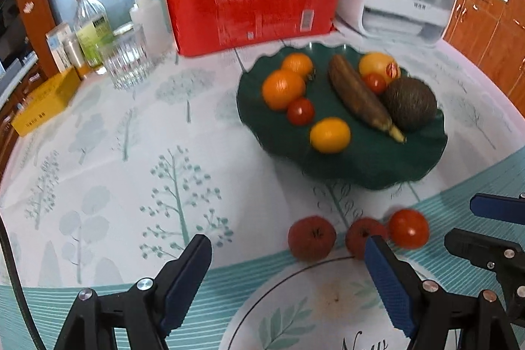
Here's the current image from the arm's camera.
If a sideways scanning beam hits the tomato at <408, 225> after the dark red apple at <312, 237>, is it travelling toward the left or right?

Right

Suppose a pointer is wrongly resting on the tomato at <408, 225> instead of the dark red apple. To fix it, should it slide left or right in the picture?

Left

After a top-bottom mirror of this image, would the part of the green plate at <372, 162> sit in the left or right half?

Right

